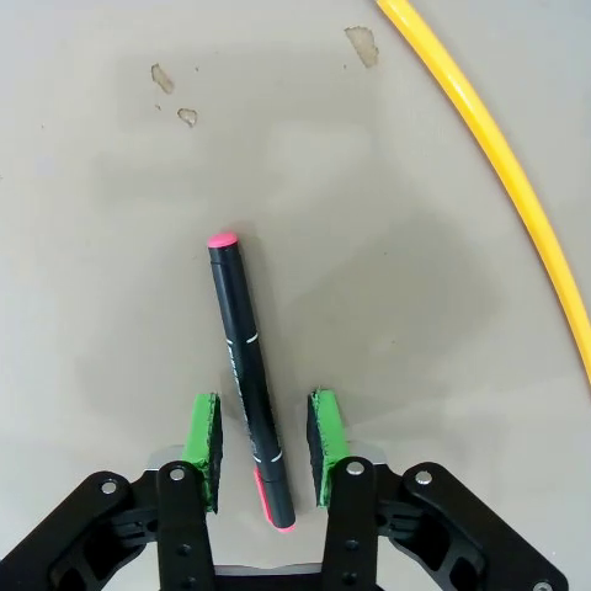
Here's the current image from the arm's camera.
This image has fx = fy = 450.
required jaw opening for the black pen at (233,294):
1.0 cm
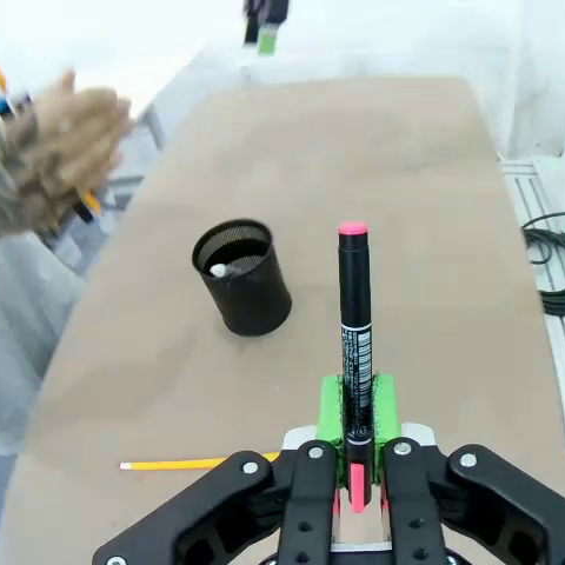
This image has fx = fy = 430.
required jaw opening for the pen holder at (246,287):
7.2 cm
